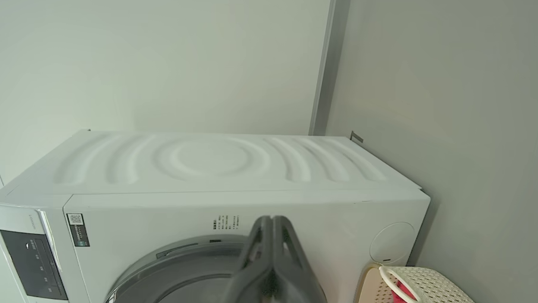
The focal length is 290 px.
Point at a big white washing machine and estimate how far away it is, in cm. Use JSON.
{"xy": [123, 218], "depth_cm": 45.1}
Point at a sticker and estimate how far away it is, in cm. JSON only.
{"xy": [75, 220], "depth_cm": 43.8}
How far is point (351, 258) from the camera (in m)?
0.559
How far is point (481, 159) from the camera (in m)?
0.453
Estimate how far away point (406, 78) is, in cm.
63.0
